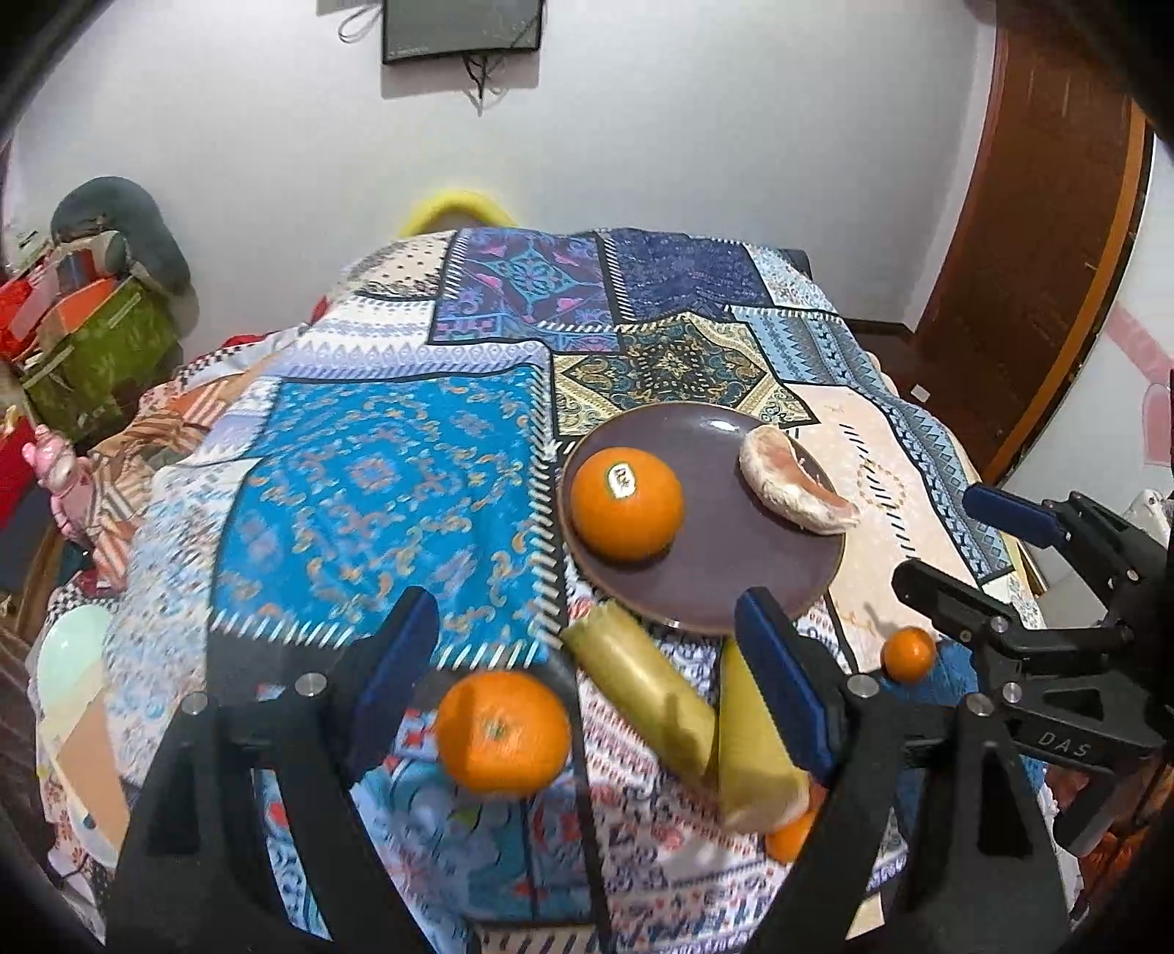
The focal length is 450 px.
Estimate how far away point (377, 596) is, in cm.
23.3
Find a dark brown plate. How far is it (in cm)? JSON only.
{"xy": [731, 544], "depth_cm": 27.8}
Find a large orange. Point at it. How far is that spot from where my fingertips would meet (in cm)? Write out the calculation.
Where the fingertips would meet: pixel (587, 590), depth ≈ 13.1 cm
Large orange: pixel (625, 494), depth ≈ 23.3 cm
Forward = object depth - fingertip depth = 23.3 - 13.1 = 10.2 cm
Right of the fingertips ≈ 1.9 cm
Down from the fingertips ≈ -2.4 cm
Distance = sqrt(forward^2 + right^2 + down^2) = sqrt(10.2^2 + 1.9^2 + (-2.4)^2) = 10.6 cm
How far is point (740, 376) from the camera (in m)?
0.413
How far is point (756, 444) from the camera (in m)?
0.308
